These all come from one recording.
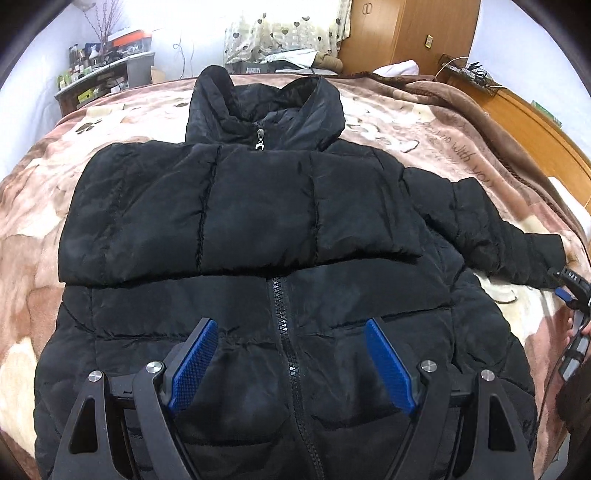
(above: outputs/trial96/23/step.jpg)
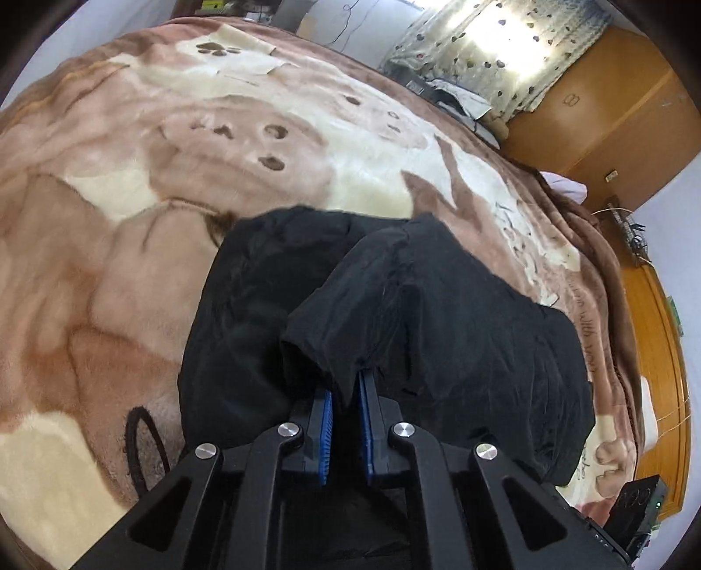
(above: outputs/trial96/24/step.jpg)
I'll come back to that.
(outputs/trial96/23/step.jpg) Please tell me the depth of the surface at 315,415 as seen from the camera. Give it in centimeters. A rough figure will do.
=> I'd estimate 12 cm.
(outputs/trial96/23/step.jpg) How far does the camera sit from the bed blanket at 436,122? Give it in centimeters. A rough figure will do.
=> About 54 cm from the camera.
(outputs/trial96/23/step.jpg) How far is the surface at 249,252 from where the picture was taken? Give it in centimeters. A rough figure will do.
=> Roughly 17 cm from the viewpoint.
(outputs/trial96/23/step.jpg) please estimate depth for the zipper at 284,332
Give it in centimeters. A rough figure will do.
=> Around 16 cm.
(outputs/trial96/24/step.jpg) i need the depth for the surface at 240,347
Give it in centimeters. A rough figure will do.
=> It's roughly 14 cm from the lens.
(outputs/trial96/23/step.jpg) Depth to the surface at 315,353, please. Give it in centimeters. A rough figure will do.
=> The camera is 15 cm from the surface at 315,353.
